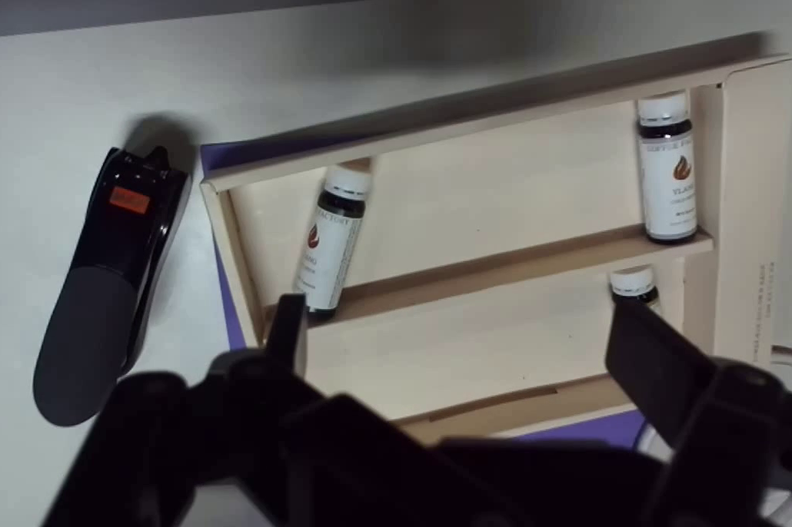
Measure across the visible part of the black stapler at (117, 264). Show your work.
Physical size ≈ 13.5 cm
Opposite edges: (64, 426), (157, 147)
Apparent size = √((157 - 64)² + (426 - 147)²) = 294 px
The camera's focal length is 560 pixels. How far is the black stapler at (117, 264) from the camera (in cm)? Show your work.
Distance = focal length × physical size / apparent size = 560 × 13.5 / 294 = 25.7 cm
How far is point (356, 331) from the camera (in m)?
0.322
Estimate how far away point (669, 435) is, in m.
0.132
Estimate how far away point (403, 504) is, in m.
0.074
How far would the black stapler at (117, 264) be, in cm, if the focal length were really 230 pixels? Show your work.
Distance = focal length × physical size / apparent size = 230 × 13.5 / 294 = 10.6 cm
